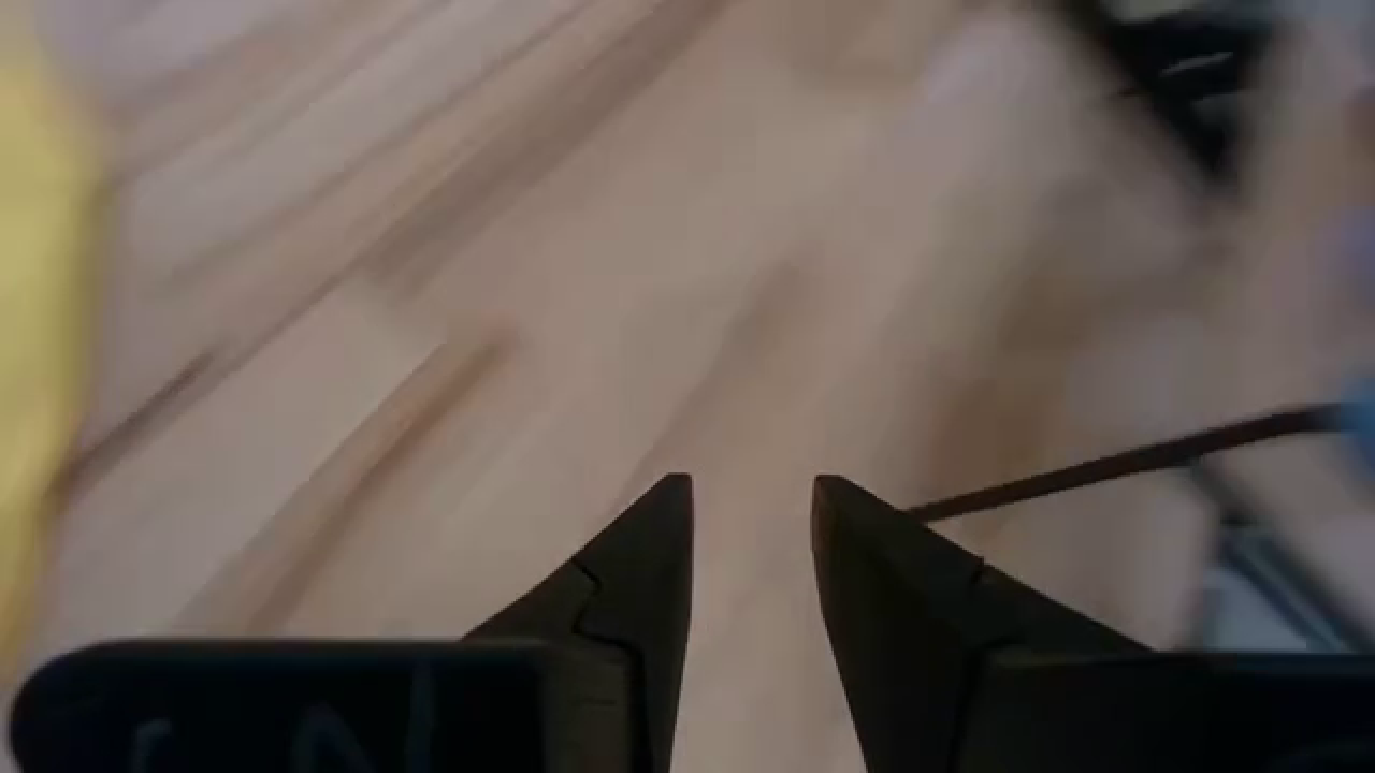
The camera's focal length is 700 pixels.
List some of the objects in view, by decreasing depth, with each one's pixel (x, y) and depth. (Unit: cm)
- black plastic object: [1191, 67]; 53.6 cm
- yellow object: [48, 174]; 21.6 cm

